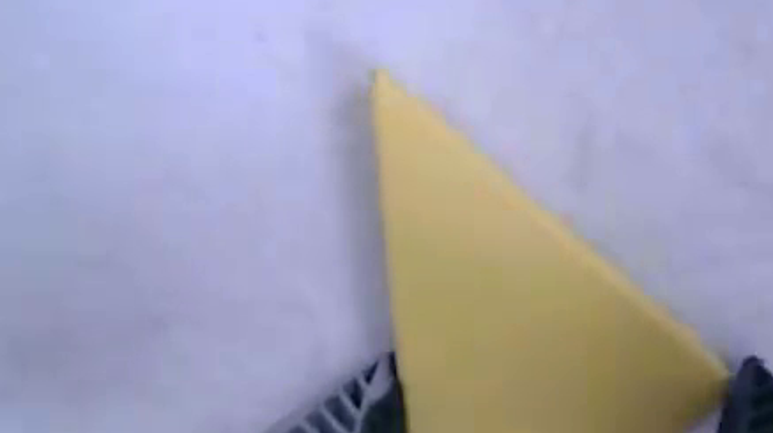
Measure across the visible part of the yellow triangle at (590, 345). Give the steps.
True size ~ 4.3 cm
Edge pixels: (401, 365), (694, 335)
Size in pixels = sqrt((694 - 401)**2 + (365 - 335)**2) = 295 px
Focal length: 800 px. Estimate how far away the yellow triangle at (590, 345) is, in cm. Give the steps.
Distance = focal length * true size / size in pixels = 800 * 4.3 / 295 = 11.7 cm
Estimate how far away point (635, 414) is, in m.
0.119
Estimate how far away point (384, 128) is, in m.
0.110
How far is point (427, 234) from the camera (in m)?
0.112
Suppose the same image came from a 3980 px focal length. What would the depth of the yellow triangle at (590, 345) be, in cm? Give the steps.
Distance = focal length * true size / size in pixels = 3980 * 4.3 / 295 = 58.0 cm
